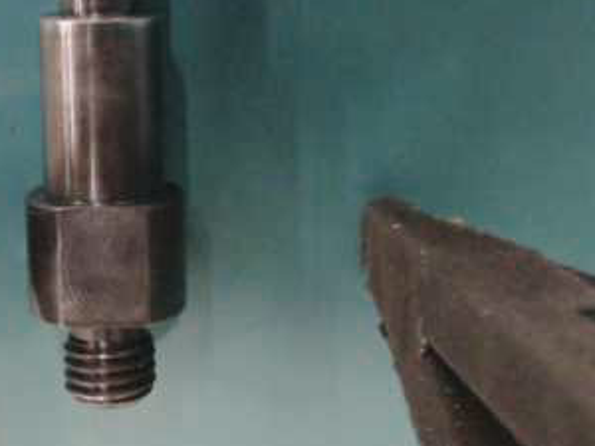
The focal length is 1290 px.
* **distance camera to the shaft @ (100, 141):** 14.9cm
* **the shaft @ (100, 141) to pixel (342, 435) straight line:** 5.8cm
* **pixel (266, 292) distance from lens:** 17.3cm
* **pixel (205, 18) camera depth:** 16.1cm
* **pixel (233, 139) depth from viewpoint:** 16.6cm
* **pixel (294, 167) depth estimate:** 16.8cm
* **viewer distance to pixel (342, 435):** 18.1cm
